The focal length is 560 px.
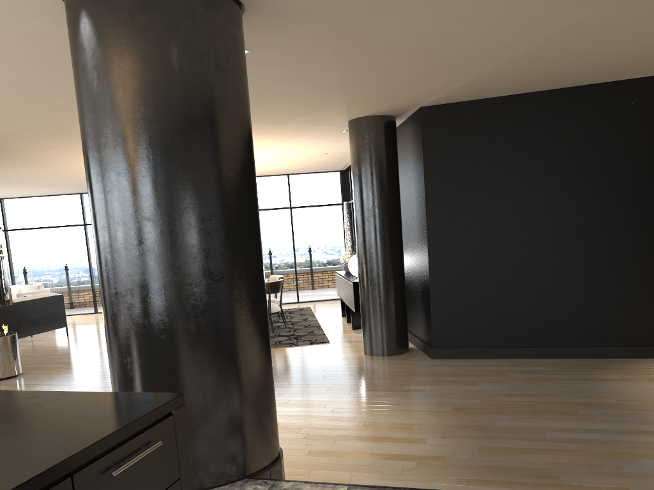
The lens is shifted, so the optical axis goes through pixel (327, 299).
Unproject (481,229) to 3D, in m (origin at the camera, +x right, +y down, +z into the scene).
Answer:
(1.63, -0.74, 5.96)

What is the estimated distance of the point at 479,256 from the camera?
600 centimetres

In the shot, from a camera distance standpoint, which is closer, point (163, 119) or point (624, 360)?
point (163, 119)

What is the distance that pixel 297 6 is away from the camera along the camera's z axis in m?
3.08

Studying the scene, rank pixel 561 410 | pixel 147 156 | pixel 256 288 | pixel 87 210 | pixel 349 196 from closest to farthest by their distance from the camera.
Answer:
pixel 147 156 → pixel 256 288 → pixel 561 410 → pixel 349 196 → pixel 87 210

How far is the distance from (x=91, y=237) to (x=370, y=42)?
10.6 meters

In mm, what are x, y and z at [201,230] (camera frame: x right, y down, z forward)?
(-627, -342, 2815)

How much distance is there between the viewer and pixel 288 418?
15.2 feet

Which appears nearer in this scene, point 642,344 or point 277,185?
point 642,344

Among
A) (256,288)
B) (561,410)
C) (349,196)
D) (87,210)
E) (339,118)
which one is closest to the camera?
(256,288)

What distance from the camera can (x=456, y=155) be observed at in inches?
233

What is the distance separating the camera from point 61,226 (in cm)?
1264

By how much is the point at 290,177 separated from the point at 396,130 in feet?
18.4

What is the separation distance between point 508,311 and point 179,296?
13.7 ft

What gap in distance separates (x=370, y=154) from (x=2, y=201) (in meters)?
9.87

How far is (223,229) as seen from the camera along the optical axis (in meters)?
2.88

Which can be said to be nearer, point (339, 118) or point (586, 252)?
point (586, 252)

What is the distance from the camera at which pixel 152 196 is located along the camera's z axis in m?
2.72

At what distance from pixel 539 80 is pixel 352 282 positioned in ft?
12.0

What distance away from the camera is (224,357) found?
9.59ft

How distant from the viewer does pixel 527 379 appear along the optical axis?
5.23m

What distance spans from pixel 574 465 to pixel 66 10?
3701 millimetres

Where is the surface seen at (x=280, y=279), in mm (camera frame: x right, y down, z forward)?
(-728, -298, 8738)
